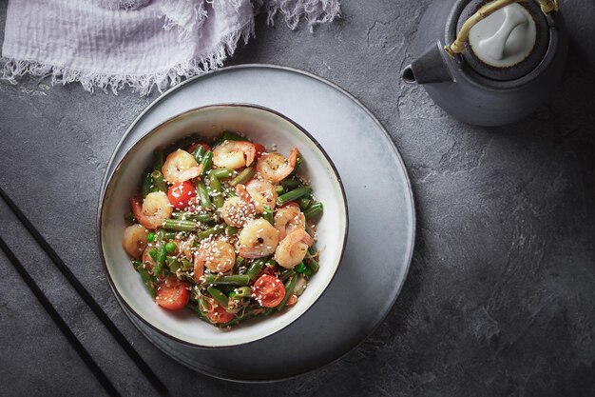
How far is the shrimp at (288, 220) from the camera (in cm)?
82.6
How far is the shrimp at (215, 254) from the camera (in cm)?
81.4
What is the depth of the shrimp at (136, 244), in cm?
83.3
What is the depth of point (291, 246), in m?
0.807
